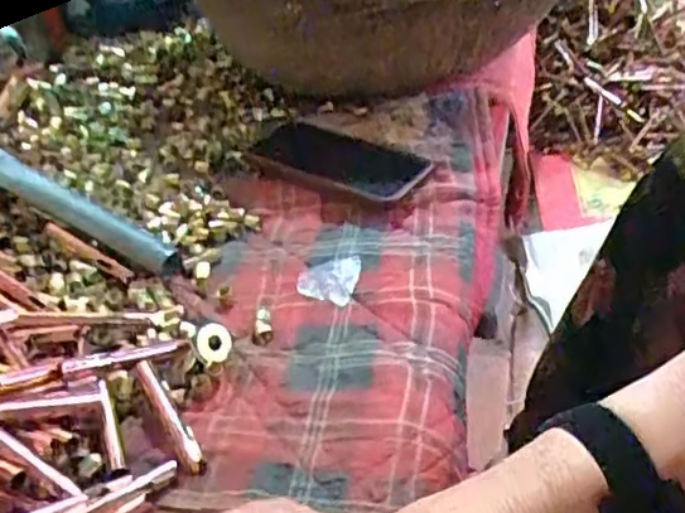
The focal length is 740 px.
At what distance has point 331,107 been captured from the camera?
75.9 centimetres

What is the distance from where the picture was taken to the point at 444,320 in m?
0.499

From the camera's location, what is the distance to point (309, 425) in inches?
17.33

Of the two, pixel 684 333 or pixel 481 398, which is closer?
pixel 684 333

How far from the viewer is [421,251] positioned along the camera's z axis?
56.5 centimetres

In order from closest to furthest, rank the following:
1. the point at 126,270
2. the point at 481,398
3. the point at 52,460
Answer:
the point at 52,460, the point at 126,270, the point at 481,398

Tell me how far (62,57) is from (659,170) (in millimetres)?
599

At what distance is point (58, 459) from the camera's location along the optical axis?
0.424 meters

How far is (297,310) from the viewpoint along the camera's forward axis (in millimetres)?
523

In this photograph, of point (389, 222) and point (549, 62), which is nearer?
point (389, 222)

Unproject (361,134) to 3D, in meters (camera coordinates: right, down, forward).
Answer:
(0.018, -0.112, 0.680)

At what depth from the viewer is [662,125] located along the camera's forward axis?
5.216ft

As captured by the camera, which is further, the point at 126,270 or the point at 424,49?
the point at 424,49

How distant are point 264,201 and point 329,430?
24.8 cm

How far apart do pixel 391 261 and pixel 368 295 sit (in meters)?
0.040

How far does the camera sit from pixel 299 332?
501 mm

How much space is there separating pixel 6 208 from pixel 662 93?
4.773 feet

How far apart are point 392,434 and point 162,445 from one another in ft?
0.445

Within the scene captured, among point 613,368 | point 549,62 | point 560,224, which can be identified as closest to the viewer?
point 613,368

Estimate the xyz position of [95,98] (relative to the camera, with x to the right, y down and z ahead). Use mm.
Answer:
(-243, -155, 751)

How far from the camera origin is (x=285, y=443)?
432 millimetres

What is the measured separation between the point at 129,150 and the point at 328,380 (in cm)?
34.2

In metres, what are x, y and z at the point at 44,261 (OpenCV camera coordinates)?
(-0.221, 0.004, 0.570)
